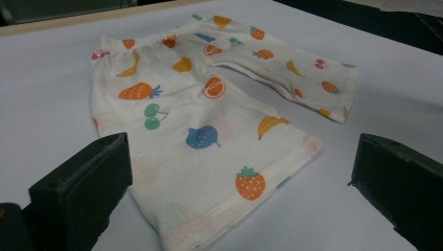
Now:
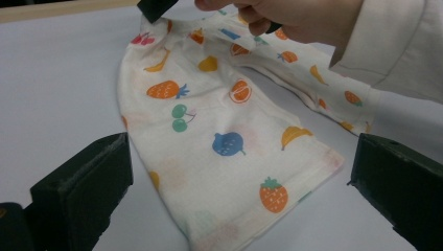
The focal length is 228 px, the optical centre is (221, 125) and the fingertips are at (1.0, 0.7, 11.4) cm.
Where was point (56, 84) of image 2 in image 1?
[25, 95]
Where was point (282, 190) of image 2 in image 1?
[259, 178]
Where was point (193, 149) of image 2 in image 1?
[166, 144]
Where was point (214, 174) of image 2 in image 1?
[187, 167]
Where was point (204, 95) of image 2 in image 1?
[177, 94]
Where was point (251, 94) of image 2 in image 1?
[225, 89]
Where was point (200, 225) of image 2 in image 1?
[171, 217]
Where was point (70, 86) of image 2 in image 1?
[39, 95]
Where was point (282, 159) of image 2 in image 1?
[259, 148]
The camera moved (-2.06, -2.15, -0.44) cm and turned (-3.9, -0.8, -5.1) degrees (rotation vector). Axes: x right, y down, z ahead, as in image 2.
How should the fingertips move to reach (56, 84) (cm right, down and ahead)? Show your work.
Same point in image 1: (25, 95)
Lens distortion: small
Corrected for the turn = (25, 95) rotated by (3.9, 0.8, 5.1) degrees = (32, 62)
Parallax in x = 32 − 56 = -24 px
Pixels from centre = 32 − 221 = -189 px
Depth = (focal length × move right − pixels from centre × move ahead) ÷ parallax = (228 × (-2.06) − (-189) × (-0.44)) ÷ (-24) = (-469.68 − 83.16) ÷ (-24) = -552.84 ÷ (-24) = 23.0 cm
Right of the camera ≈ -16.8 cm
Down from the camera ≈ -4.2 cm
Offset = (right, down, depth) − fingertips = (-16.8, -4.2, 23.0) − (1.0, 0.7, 11.4) = (-17.8, -4.9, 11.6) cm
Between the fingers? no
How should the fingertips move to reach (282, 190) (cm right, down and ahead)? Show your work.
Same point in image 1: (259, 178)
Lens distortion: small
Corrected for the turn = (259, 178) rotated by (3.9, 0.8, 5.1) degrees = (258, 165)
Parallax in y = 165 − 190 = -25 px
Pixels from centre = 165 − 125 = 40 px
Depth = (focal length × move down − pixels from centre × move ahead) ÷ parallax = (228 × (-2.15) − 40 × (-0.44)) ÷ (-25) = (-490.2 − (-17.6)) ÷ (-25) = -472.6 ÷ (-25) = 18.9 cm
Right of the camera = (x − centre x) × depth ÷ focal length = (282 − 221) × 18.9 ÷ 228 = 5.1 cm
Down from the camera = (y − centre y) × depth ÷ focal length = (190 − 125) × 18.9 ÷ 228 = 5.4 cm
Offset = (right, down, depth) − fingertips = (5.1, 5.4, 18.9) − (1.0, 0.7, 11.4) = (4.1, 4.7, 7.5) cm
Between the fingers? no
